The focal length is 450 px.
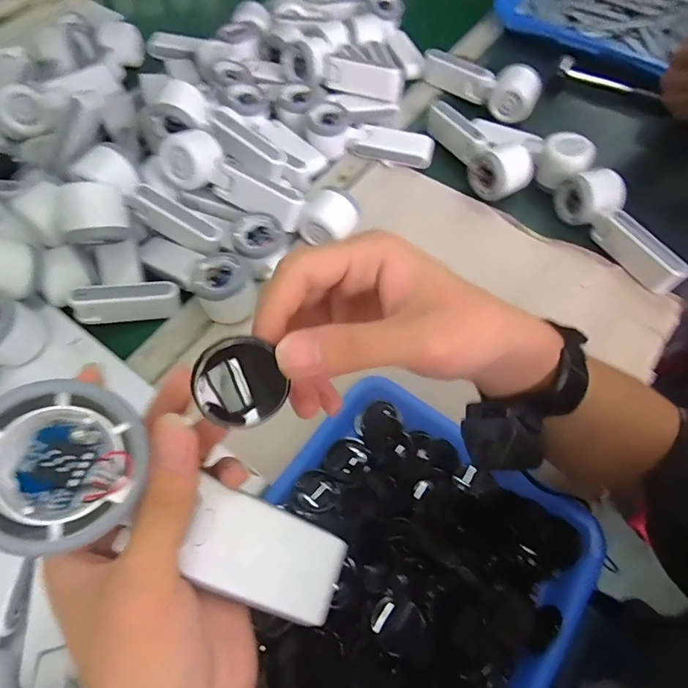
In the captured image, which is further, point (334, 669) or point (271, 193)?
point (271, 193)

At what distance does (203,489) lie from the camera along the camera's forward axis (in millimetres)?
195

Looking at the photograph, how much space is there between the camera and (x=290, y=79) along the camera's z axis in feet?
2.154

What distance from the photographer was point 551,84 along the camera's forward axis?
72.4cm

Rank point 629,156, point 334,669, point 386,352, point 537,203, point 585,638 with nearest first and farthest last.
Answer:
point 386,352 < point 334,669 < point 585,638 < point 537,203 < point 629,156

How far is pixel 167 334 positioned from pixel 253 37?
0.508 m

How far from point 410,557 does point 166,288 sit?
1.166 feet

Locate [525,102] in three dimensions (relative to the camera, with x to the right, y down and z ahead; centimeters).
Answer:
(24.5, -32.8, 61.0)

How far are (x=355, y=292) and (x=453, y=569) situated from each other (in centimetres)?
26.8

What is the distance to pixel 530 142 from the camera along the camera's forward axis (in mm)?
592

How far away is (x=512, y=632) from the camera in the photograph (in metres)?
0.337

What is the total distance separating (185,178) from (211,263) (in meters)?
0.120

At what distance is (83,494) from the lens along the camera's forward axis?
0.525ft

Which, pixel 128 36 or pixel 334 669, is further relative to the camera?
pixel 128 36

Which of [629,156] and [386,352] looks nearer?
[386,352]

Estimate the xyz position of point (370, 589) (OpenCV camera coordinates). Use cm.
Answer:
(2.0, 18.8, 34.5)

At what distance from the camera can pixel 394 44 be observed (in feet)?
2.282

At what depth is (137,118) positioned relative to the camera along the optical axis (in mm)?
599

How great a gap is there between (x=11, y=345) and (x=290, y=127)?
426mm

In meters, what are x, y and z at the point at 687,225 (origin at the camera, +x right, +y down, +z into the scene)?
(0.523, -0.181, 0.686)

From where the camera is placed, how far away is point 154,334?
495mm

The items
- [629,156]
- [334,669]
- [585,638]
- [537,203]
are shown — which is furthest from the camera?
[629,156]

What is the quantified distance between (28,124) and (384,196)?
1.487 feet
